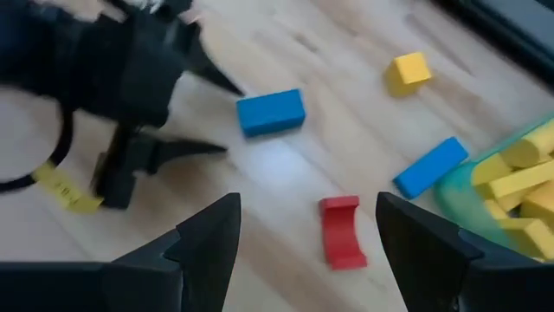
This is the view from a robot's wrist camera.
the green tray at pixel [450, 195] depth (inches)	10.1
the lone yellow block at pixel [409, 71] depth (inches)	10.8
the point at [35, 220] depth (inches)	10.2
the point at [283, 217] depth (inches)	10.6
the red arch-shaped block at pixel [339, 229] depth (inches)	10.0
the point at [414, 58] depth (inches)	10.9
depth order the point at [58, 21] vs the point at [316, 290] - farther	point at [316, 290]
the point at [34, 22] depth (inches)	6.2
